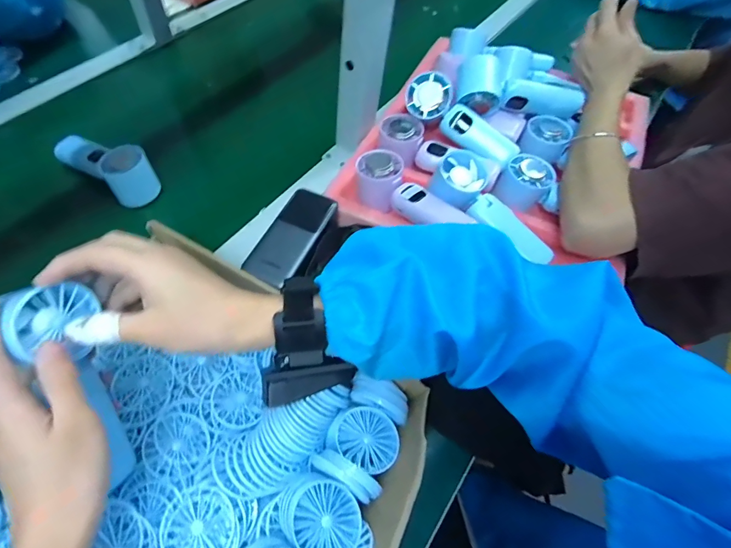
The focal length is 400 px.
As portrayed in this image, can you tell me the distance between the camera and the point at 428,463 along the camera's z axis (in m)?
0.352

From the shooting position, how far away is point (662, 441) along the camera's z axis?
0.745 feet

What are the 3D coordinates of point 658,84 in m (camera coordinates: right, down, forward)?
(0.468, -0.308, 0.678)

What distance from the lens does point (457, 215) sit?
0.427m

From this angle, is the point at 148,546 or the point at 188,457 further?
the point at 188,457

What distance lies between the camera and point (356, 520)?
11.52 inches

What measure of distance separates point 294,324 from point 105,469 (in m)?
0.147

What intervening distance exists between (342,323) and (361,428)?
11.5 cm

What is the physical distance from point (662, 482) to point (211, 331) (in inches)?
10.13

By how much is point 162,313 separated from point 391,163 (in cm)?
30.5

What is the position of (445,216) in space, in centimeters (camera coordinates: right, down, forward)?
(8.2, -6.2, 43.0)

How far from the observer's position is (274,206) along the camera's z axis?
49.9cm

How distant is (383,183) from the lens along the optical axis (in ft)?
1.444

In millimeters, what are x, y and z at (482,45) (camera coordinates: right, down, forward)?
(170, -340, 596)

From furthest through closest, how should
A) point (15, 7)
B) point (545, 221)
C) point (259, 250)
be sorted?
point (15, 7) → point (545, 221) → point (259, 250)

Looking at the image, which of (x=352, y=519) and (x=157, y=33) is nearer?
(x=352, y=519)

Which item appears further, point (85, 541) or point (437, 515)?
point (437, 515)

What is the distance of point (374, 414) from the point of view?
1.123ft

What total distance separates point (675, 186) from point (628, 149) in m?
0.151

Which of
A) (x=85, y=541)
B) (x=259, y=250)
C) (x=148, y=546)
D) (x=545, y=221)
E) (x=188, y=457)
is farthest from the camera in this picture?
(x=545, y=221)

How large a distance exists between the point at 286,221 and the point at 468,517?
0.398 metres

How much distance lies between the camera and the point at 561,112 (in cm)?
51.8

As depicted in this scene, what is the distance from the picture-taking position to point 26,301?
0.742 feet
